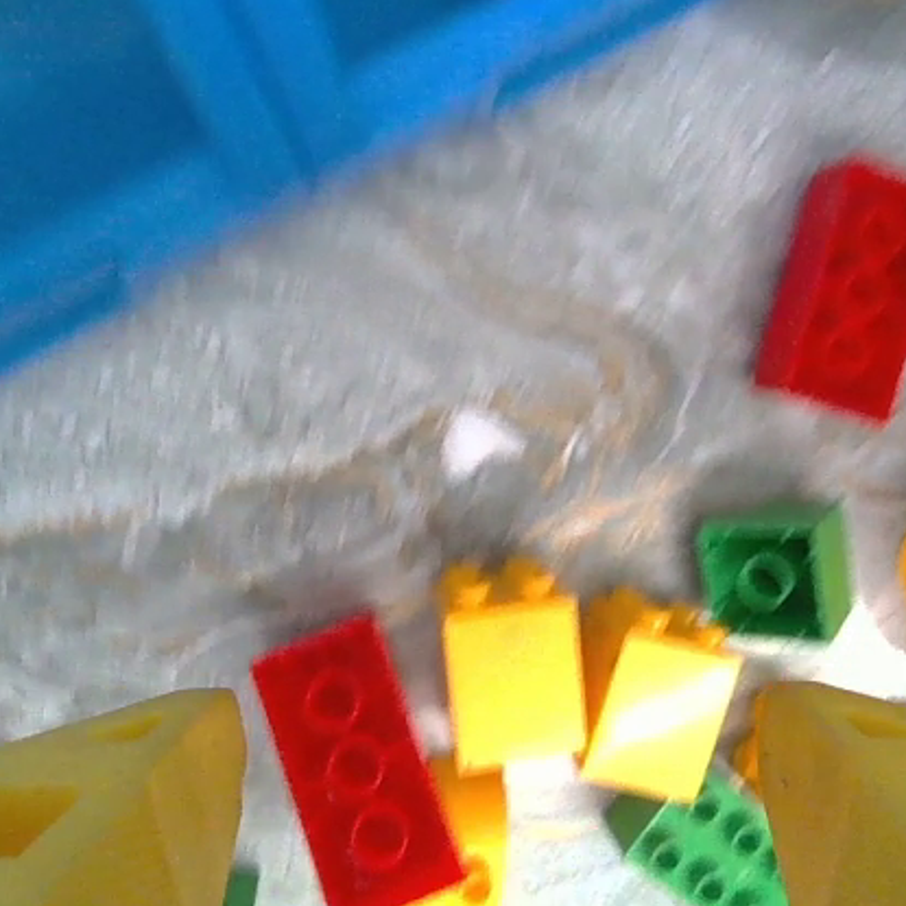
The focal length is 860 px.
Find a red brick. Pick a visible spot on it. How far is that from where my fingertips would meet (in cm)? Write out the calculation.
Where the fingertips would meet: pixel (498, 733), depth ≈ 9.3 cm
Red brick: pixel (350, 765), depth ≈ 20.1 cm
Forward = object depth − fingertip depth = 20.1 − 9.3 = 10.8 cm
Right of the fingertips ≈ -3.3 cm
Down from the fingertips ≈ 4.8 cm
Straight-line distance = √(forward² + right² + down²) = √(10.8² + (-3.3)² + 4.8²) = 12.3 cm
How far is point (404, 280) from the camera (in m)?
0.22
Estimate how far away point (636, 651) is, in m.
0.21
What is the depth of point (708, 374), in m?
0.24
